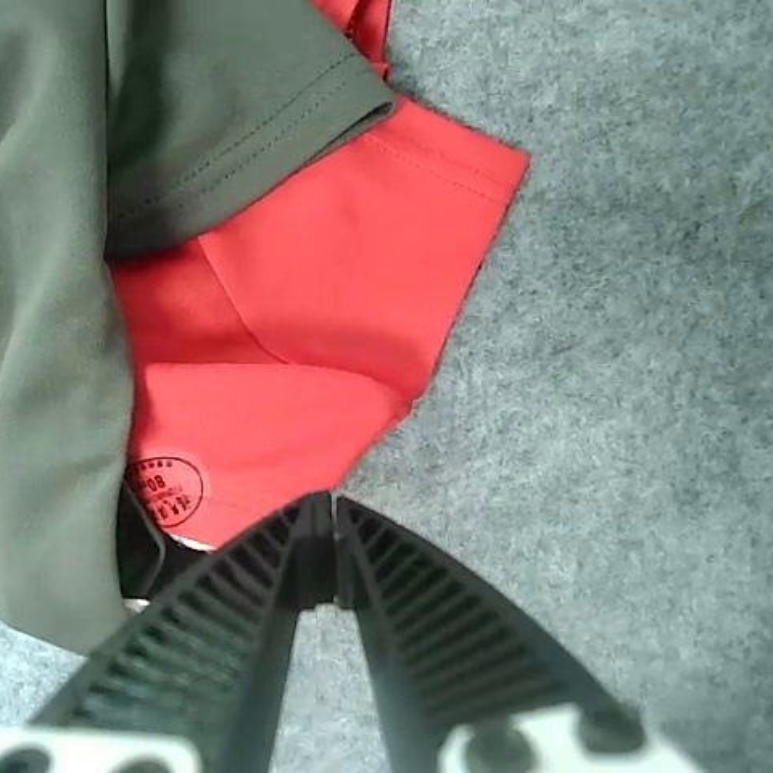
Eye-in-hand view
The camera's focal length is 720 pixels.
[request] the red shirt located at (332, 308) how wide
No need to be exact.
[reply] 8 cm.
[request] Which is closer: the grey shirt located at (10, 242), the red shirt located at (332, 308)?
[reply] The grey shirt.
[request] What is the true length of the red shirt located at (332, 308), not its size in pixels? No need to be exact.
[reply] 13 cm.
